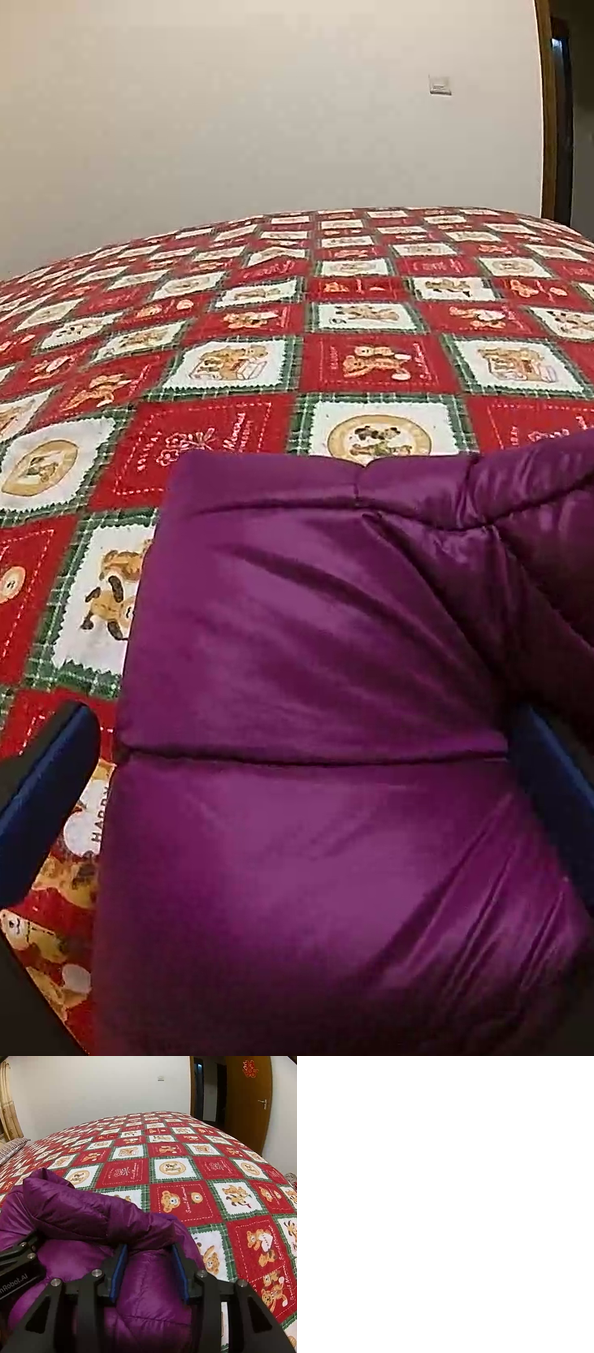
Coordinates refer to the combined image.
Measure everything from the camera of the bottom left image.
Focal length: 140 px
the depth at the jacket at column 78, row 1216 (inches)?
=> 3.6 inches
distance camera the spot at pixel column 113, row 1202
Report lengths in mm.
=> 102 millimeters
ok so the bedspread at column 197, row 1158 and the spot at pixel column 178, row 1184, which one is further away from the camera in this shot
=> the bedspread at column 197, row 1158
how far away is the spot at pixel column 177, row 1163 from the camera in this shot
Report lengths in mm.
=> 273 millimeters
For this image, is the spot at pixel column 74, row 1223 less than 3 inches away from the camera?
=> no
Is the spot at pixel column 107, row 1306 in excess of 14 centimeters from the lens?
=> no
